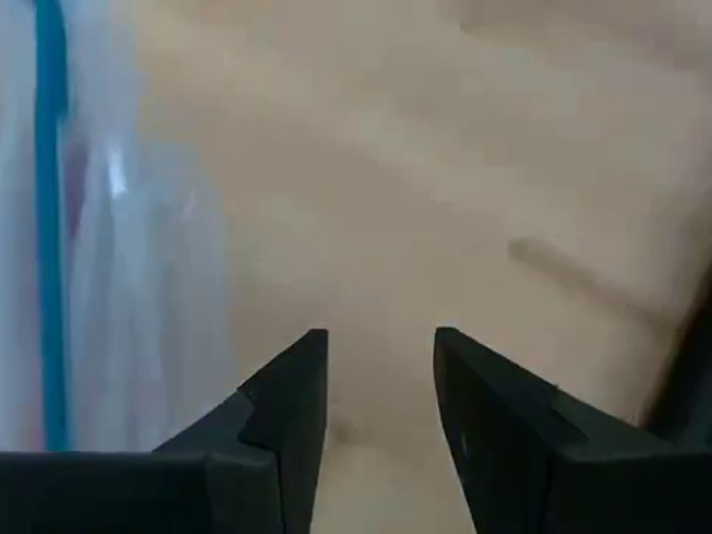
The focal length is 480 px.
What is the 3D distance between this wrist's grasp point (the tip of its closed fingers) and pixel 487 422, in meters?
0.036

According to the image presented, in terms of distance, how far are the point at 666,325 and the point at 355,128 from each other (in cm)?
12.6

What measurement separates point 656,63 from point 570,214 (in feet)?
0.214

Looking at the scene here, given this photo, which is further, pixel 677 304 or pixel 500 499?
pixel 677 304

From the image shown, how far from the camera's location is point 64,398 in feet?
0.510

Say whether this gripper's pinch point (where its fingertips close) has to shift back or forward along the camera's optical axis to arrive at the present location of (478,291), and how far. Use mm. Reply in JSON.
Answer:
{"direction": "forward", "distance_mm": 55}

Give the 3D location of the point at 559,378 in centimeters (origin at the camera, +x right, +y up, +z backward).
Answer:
(6.8, -3.7, -16.2)

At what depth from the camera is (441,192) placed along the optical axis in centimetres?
16.8

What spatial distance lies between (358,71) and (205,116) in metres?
0.056

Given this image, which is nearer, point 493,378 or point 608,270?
point 493,378

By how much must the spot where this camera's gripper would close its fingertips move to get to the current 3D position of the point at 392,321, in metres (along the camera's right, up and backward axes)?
(0.006, 0.001, -0.053)

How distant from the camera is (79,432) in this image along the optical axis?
6.08 inches

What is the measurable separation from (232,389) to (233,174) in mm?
73

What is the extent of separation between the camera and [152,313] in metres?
0.160

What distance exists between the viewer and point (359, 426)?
0.519 feet

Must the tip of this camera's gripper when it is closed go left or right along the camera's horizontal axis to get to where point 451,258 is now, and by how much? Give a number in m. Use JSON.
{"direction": "right", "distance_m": 0.026}

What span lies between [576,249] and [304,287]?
94mm

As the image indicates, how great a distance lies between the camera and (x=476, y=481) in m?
0.083

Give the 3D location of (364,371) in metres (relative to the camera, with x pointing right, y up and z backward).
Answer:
(0.003, -0.035, -0.160)

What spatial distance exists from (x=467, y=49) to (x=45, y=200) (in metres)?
0.158

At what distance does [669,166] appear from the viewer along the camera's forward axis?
17.2cm

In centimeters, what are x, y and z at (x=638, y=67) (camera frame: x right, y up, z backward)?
(10.1, 7.2, -17.6)

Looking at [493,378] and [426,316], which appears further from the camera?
[426,316]

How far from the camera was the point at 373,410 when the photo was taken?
159 millimetres

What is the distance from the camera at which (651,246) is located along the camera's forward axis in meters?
0.169
